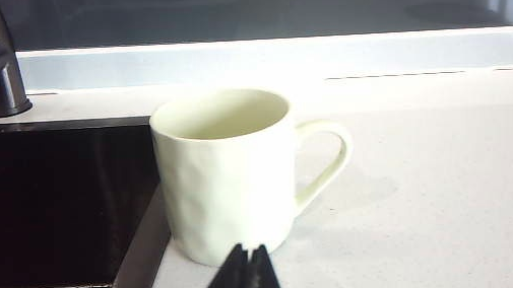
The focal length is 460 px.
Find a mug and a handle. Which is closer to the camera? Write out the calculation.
Mug: at (227, 144), depth ≈ 25.5 cm
Handle: at (306, 129), depth ≈ 30.0 cm
Depths: 25.5 < 30.0
Closer to the camera: mug
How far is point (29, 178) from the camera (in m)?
0.47
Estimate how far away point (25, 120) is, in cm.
53.4
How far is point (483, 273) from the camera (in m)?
0.28
